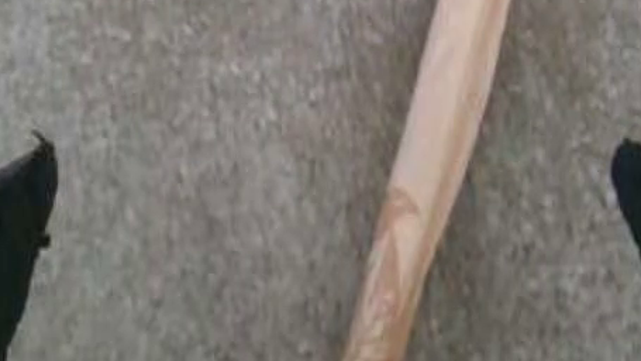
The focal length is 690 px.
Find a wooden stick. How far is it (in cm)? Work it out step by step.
Pixel: (462, 47)
Edge pixels: (422, 57), (492, 75)
Apparent size = √((492 − 422)² + (75 − 57)²) = 72 px
Physical size ≈ 1.6 cm
Depth = focal length × physical size ÷ apparent size = 690 × 1.6 ÷ 72 = 15.3 cm
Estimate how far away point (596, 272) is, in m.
0.161
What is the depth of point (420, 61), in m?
0.175
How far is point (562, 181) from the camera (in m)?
0.165
